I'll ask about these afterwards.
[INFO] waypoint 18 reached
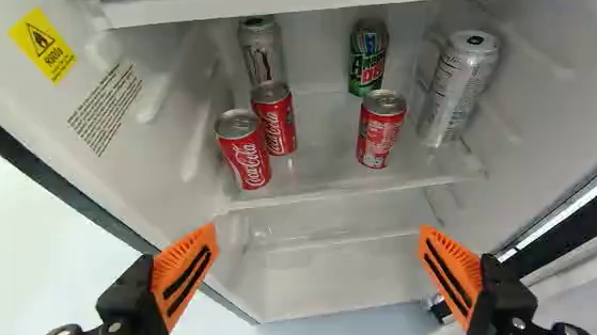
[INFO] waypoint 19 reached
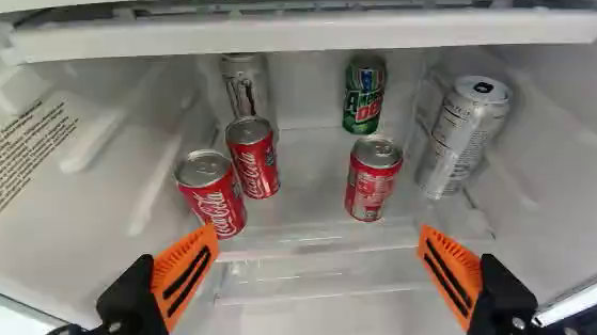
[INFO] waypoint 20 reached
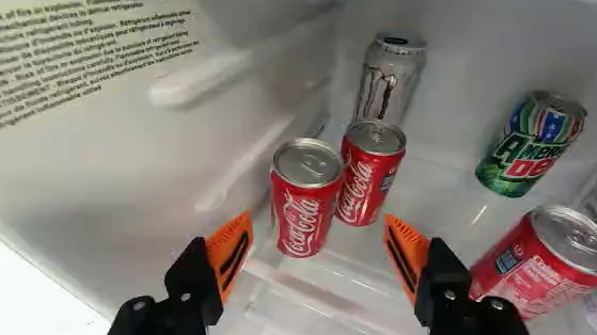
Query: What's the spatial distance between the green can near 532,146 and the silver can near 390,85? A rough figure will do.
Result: approximately 17 cm
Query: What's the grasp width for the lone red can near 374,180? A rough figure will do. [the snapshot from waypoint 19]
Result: approximately 5 cm
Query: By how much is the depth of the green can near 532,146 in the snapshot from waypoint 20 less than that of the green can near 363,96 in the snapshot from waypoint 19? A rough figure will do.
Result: 12 cm
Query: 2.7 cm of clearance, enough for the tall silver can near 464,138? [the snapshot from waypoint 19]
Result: no
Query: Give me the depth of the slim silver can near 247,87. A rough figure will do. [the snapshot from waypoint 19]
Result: approximately 34 cm
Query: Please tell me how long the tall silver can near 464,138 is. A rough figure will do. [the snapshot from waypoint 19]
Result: approximately 16 cm
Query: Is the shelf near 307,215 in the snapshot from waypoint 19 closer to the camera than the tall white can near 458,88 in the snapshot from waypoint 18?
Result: no
